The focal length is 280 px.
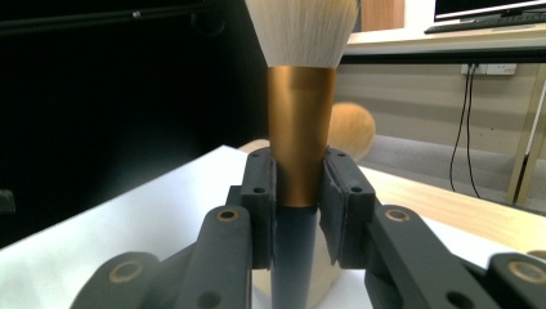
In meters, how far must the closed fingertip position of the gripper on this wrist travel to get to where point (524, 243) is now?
0.34

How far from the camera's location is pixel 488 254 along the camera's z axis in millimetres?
274

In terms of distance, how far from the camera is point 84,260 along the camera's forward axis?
358mm

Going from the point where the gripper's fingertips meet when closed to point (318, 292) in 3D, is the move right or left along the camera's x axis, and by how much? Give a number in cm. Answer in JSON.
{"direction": "right", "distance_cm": 3.2}

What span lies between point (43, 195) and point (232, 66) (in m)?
1.05

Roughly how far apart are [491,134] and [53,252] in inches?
57.45

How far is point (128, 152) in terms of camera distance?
126.4 centimetres

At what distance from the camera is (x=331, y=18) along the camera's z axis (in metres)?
0.07

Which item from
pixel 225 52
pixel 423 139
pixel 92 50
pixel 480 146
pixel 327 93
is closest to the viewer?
pixel 327 93

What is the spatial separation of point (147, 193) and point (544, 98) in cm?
134.7

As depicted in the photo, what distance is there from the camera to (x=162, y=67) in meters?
1.29

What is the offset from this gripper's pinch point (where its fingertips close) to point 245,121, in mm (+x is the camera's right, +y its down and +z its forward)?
(-176, -204, 1607)

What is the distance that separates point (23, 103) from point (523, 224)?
4.468 ft

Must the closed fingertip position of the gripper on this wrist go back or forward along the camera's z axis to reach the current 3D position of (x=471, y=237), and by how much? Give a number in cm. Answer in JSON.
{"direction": "forward", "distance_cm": 18.3}

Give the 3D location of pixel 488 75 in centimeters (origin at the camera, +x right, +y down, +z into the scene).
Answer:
(84.0, -30.6, 108.0)

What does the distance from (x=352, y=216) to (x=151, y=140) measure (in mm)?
1396

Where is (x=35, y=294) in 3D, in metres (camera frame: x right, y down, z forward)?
(-0.273, 0.162, 0.320)

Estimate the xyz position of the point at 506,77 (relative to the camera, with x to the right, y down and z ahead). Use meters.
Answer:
(0.885, -0.287, 1.050)

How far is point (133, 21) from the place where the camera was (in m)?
1.15

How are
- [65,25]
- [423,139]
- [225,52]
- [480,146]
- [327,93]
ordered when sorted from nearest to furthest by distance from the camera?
[327,93] < [65,25] < [480,146] < [423,139] < [225,52]

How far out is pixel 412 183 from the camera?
0.43m

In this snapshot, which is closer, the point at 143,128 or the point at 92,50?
the point at 92,50

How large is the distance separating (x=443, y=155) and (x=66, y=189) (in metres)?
1.66

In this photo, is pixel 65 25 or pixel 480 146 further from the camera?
pixel 480 146

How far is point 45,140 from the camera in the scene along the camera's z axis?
1.04 m

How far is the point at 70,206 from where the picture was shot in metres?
1.15
